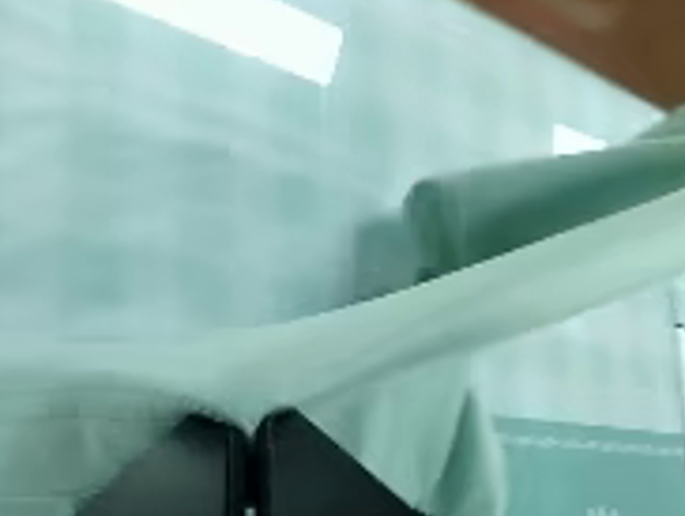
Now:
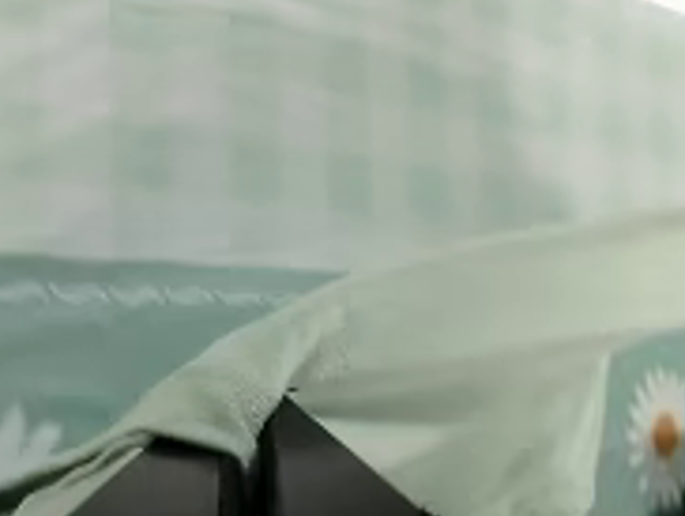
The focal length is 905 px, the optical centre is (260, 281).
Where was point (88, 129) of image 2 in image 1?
[48, 240]
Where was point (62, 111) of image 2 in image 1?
[23, 220]
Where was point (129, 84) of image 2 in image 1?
[93, 199]
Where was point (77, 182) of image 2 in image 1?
[32, 293]
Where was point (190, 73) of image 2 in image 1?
[154, 193]
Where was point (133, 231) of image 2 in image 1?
[87, 347]
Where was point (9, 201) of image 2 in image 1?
out of view
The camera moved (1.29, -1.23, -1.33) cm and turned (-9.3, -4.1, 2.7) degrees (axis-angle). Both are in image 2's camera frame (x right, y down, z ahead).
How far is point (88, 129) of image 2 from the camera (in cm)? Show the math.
In image 1: (48, 240)
Lens distortion: small
Corrected for the turn = (48, 240) rotated by (9.3, 4.1, -2.7) degrees = (107, 101)
Parallax in y = 101 - 129 = -28 px
Pixels from centre = 101 - 281 = -180 px
Depth = (focal length · move down - pixels from centre · move ahead) / parallax = (905 · (-1.23) - (-180) · (-1.33)) / (-28) = (-1113.15 - 239.4) / (-28) = -1352.55 / (-28) = 48.3 cm
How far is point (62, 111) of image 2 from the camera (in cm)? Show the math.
In image 1: (23, 220)
Lens distortion: small
Corrected for the turn = (23, 220) rotated by (9.3, 4.1, -2.7) degrees = (80, 82)
Parallax in y = 82 - 111 = -29 px
Pixels from centre = 82 - 281 = -199 px
Depth = (focal length · move down - pixels from centre · move ahead) / parallax = (905 · (-1.23) - (-199) · (-1.33)) / (-29) = (-1113.15 - 264.67) / (-29) = -1377.82 / (-29) = 47.5 cm
